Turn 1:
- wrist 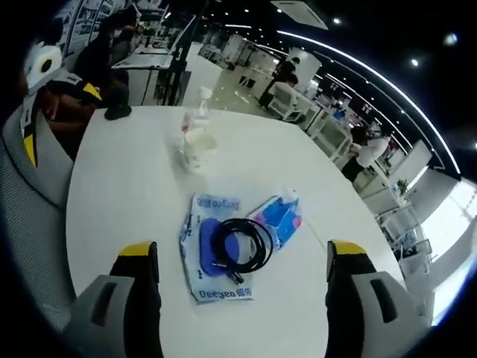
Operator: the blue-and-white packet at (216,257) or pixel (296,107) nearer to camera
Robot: I'd say the blue-and-white packet at (216,257).
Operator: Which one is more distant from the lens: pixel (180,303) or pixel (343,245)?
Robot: Pixel (180,303), it's more distant.
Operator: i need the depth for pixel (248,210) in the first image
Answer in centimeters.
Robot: The camera is 36.1 cm from pixel (248,210) in the first image.
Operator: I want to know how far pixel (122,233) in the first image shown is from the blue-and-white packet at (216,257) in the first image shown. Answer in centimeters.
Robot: Roughly 17.2 cm.
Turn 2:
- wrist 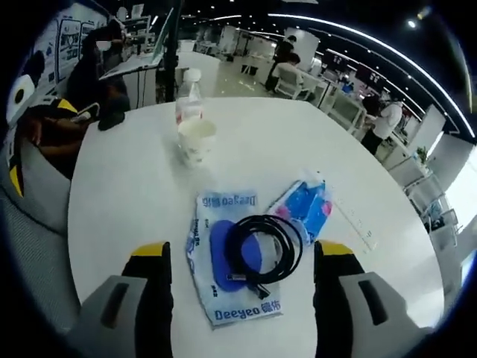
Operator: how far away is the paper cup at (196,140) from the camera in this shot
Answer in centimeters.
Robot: Its depth is about 25.8 cm.
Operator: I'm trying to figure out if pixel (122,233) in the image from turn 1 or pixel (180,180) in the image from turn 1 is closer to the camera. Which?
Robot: That would be pixel (122,233) in the image from turn 1.
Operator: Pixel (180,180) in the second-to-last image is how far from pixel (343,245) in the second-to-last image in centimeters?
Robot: Straight line: 32.9 cm.
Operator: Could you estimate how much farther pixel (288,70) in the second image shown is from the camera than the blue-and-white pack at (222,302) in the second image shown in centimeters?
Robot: Depth difference is 194.0 cm.
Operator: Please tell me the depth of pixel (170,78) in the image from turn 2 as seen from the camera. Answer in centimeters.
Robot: 64.3 cm, roughly.
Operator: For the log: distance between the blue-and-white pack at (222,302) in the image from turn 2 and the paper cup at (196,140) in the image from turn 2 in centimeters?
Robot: About 25.5 cm apart.
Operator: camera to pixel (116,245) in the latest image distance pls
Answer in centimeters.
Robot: The depth is 17.1 cm.
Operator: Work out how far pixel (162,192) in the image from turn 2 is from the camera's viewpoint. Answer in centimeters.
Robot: Roughly 25.9 cm.
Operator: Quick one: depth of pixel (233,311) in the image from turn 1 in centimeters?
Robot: Approximately 19.0 cm.
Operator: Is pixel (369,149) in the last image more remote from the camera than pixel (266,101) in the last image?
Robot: yep
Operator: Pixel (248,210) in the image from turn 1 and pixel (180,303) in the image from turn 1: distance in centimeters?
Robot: Just about 25.2 cm.
